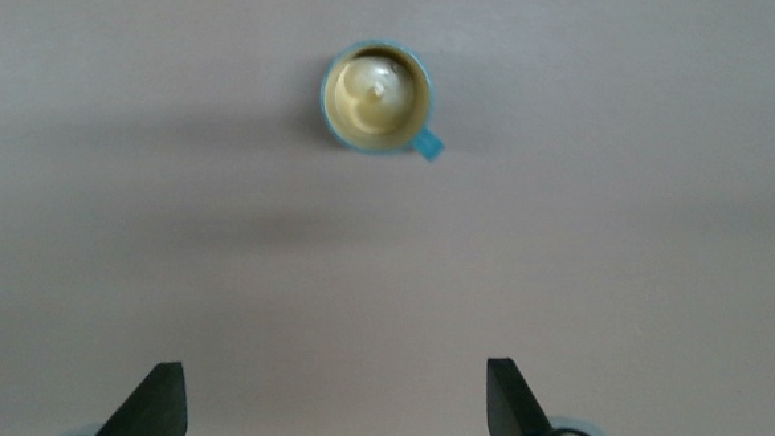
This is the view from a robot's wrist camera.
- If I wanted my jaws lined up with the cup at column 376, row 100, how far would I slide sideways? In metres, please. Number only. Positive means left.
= -0.020
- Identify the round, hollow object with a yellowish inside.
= A mug
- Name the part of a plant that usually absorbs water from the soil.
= The roots usually absorb water from the soil.
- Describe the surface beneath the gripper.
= It is a plain, smooth, greyish surface with some faint shadows.
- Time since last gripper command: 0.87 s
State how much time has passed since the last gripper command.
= It has been 0.87 s since the last gripper command.
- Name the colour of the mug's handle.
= Light blue
